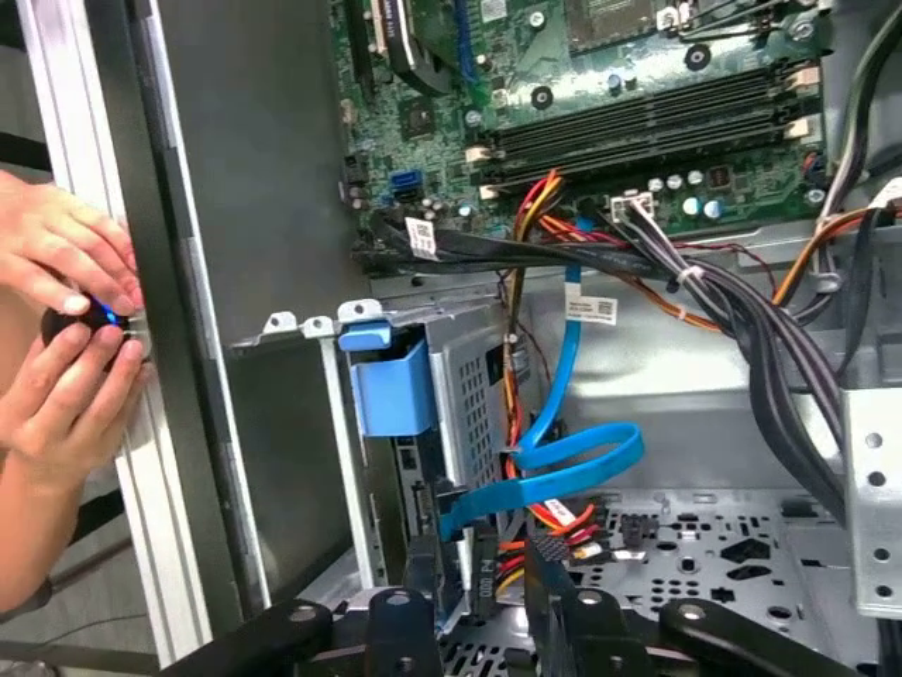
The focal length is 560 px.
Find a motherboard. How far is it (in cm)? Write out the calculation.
Location: (678, 106)
Endpoints: (341, 118), (822, 118)
Apparent size = 822 - 341 = 481 px
True size ~ 24.5 cm
Distance from the camera = focal length * true size / apparent size = 560 * 24.5 / 481 = 28.5 cm
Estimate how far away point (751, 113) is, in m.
0.252
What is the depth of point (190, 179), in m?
0.198
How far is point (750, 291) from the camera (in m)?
0.214
